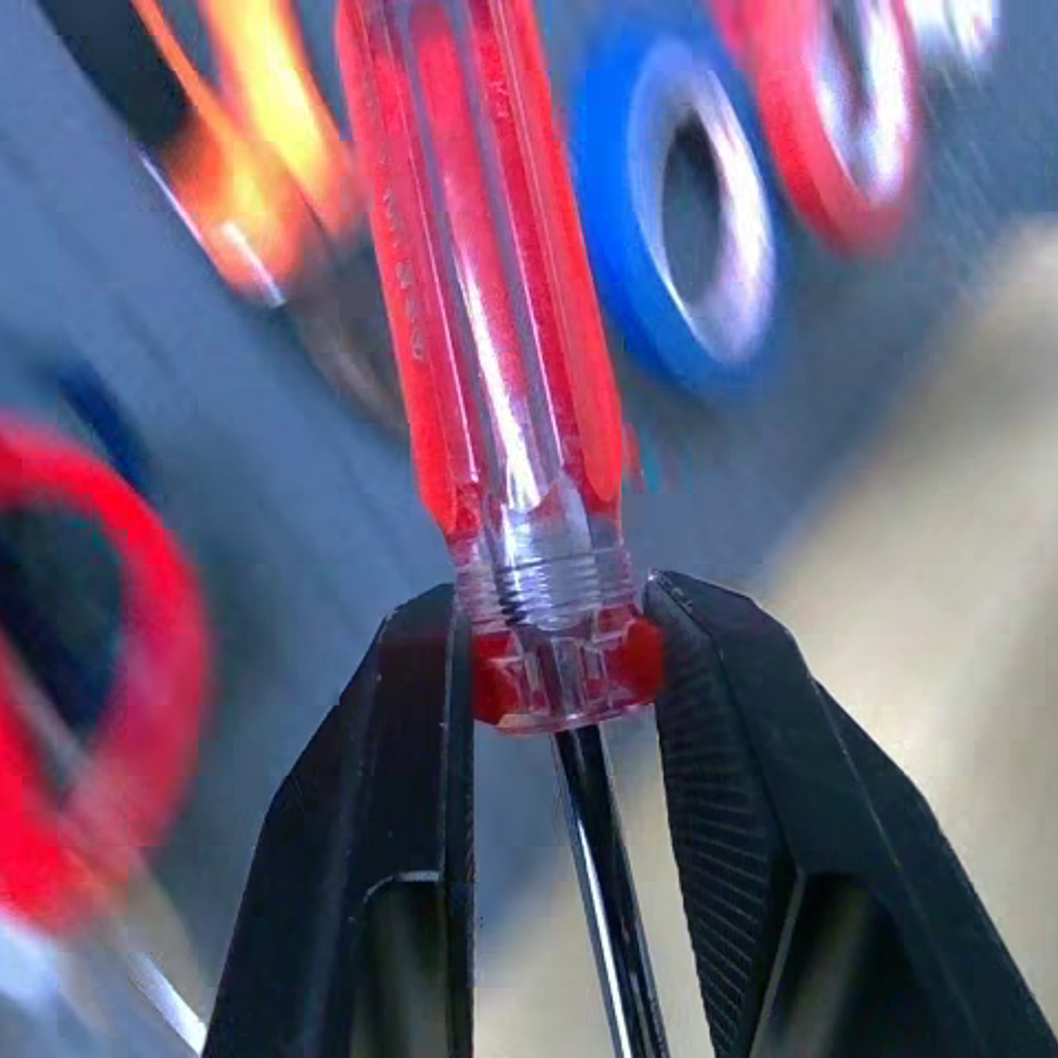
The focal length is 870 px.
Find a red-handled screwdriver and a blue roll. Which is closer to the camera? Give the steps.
Red-handled screwdriver: at (488, 285), depth ≈ 9.8 cm
Blue roll: at (653, 82), depth ≈ 27.6 cm
Comparison: 9.8 < 27.6
Closer: red-handled screwdriver
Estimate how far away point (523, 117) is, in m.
0.100
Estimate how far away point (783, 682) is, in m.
0.074
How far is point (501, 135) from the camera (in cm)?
9.9
